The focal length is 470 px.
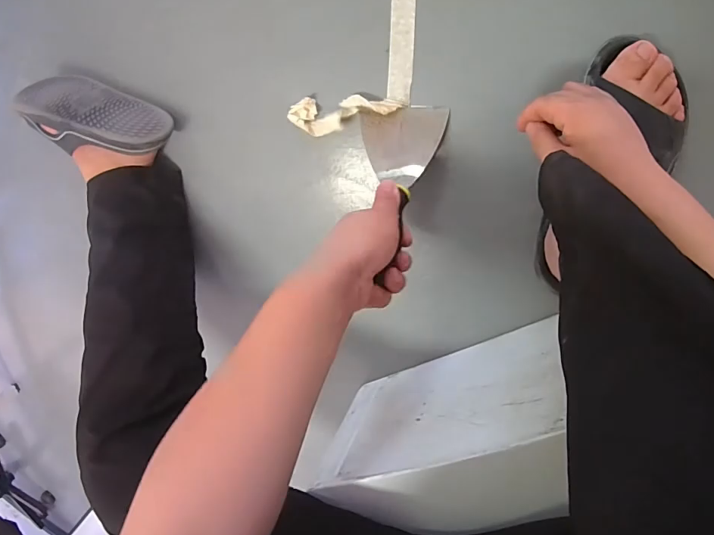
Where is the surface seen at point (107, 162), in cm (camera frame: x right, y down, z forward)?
(-32.9, -14.7, 54.6)

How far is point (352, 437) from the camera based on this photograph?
1.759ft

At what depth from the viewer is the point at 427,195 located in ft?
1.71

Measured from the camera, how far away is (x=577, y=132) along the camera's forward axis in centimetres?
30.4

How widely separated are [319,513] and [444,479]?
0.14 metres

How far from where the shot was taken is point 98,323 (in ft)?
1.64

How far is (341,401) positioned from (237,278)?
228mm

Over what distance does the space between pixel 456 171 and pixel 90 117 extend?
45.8 centimetres

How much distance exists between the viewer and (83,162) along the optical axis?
0.55 metres

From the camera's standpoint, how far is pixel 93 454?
17.08 inches

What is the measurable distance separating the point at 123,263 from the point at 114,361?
12.1cm

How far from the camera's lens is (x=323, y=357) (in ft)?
1.09

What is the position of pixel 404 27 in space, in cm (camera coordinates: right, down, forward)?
(5.0, -24.7, 43.1)

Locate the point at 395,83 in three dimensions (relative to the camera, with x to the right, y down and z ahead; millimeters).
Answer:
(42, -194, 462)

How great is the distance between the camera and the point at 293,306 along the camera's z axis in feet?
1.07

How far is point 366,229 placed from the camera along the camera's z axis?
0.39 metres

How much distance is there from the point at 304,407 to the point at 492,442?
7.29 inches
